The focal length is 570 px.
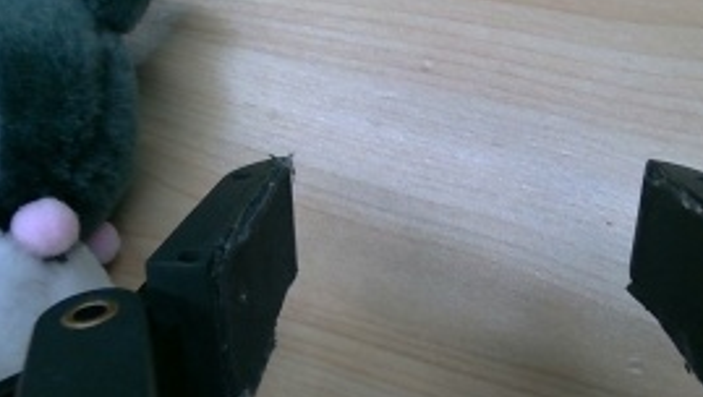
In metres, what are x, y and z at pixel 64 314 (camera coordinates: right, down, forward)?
(-0.033, 0.014, 0.071)

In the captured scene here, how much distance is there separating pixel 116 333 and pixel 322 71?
0.316 feet

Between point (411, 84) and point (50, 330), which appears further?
point (411, 84)

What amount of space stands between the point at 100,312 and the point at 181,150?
0.257 ft

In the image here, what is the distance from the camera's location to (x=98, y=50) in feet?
0.374

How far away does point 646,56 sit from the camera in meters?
0.139

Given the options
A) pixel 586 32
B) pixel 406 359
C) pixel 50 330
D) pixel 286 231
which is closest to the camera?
pixel 50 330

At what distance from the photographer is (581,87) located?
5.45 inches

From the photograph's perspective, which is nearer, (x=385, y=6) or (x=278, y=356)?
(x=278, y=356)

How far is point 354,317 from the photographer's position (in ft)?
0.414

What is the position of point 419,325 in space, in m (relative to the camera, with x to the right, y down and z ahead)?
(0.015, 0.028, 0.124)

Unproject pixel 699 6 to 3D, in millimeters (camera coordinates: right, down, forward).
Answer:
(94, -52, 142)

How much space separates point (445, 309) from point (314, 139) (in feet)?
0.171

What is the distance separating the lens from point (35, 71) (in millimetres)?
103

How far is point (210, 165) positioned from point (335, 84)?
37mm

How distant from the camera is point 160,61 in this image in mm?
155

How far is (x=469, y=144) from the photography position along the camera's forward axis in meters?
0.137

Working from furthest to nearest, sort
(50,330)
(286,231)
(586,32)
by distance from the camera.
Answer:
(586,32) → (286,231) → (50,330)

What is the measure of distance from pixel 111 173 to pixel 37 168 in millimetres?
14

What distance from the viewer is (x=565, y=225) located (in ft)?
0.416

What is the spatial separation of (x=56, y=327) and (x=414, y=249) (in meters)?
0.078

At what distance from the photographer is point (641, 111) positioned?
0.134 m

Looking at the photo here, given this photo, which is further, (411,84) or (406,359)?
(411,84)
